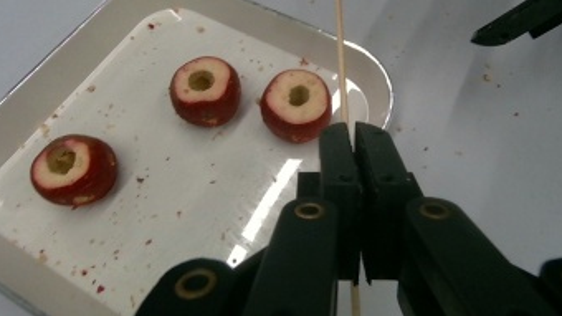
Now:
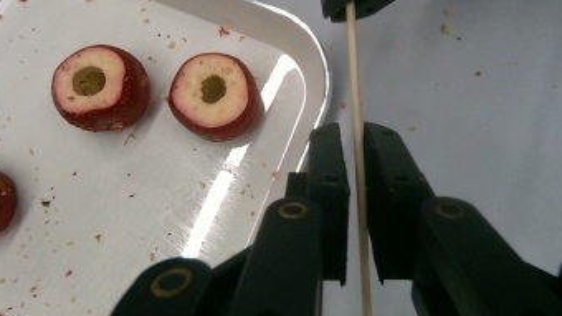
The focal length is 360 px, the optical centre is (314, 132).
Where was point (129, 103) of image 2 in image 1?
[228, 101]
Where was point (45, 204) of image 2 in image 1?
[139, 180]
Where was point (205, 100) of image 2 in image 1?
[292, 103]
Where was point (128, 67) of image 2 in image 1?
[232, 73]
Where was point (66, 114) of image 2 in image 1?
[179, 104]
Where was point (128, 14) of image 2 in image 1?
[229, 43]
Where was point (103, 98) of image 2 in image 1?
[210, 93]
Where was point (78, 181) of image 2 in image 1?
[170, 165]
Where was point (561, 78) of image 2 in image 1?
out of view
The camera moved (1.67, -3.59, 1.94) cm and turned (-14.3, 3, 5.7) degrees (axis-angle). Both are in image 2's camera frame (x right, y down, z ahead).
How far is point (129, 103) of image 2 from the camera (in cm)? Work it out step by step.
In image 1: (228, 101)
Lens distortion: small
Without the rotation = (228, 101) rotated by (14.3, -3, -5.7) degrees = (195, 16)
Shift in y = 16 − 103 = -87 px
Pixels from centre = 16 − 132 = -116 px
Depth = (focal length × move down − pixels from centre × move ahead) ÷ shift = (360 × (-3.59) − (-116) × 1.94) ÷ (-87) = (-1292.4 − (-225.04)) ÷ (-87) = -1067.36 ÷ (-87) = 12.3 cm
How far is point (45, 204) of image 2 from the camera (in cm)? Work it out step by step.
In image 1: (139, 180)
Lens distortion: small
Without the rotation = (139, 180) rotated by (14.3, -3, -5.7) degrees = (118, 108)
Shift in y = 108 − 204 = -96 px
Pixels from centre = 108 − 132 = -24 px
Depth = (focal length × move down − pixels from centre × move ahead) ÷ shift = (360 × (-3.59) − (-24) × 1.94) ÷ (-96) = (-1292.4 − (-46.56)) ÷ (-96) = -1245.84 ÷ (-96) = 13.0 cm
